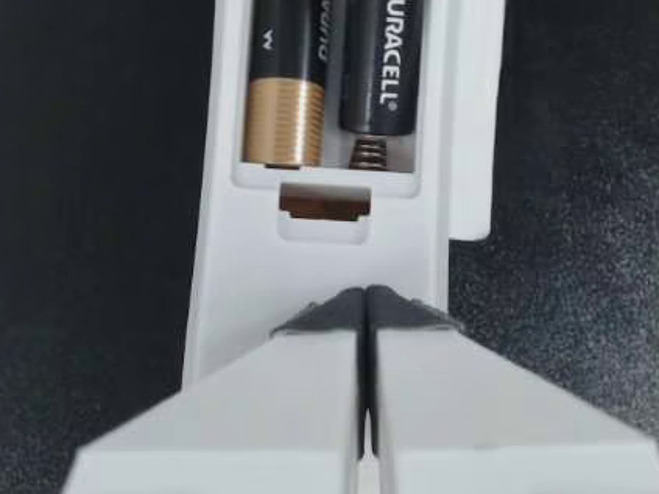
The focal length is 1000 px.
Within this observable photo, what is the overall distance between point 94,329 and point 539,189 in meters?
0.092

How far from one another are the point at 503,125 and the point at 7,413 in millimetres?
112

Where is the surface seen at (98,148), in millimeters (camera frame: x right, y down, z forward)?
(-45, -19, 198)

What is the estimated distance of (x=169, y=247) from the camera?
0.643ft

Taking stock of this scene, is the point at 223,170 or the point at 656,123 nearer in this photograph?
the point at 223,170

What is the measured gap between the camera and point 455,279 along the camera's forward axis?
196 mm

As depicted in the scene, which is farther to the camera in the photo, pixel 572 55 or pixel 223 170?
pixel 572 55

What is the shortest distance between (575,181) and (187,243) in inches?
3.06

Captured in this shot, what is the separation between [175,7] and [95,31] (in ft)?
0.054

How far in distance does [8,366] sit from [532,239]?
105 mm

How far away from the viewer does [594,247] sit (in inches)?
7.69

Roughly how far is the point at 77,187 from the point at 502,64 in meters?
0.088

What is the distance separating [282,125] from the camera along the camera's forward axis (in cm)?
17.5

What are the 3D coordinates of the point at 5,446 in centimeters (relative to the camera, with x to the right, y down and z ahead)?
(-6.2, 3.8, 19.3)

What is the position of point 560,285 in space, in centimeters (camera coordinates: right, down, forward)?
(4.6, 0.8, 19.5)

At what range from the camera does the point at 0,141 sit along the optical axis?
19.9 centimetres

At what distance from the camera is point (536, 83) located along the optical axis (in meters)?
0.199

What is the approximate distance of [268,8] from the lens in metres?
0.179

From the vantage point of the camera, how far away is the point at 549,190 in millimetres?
197

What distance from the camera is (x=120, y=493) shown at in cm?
6.4
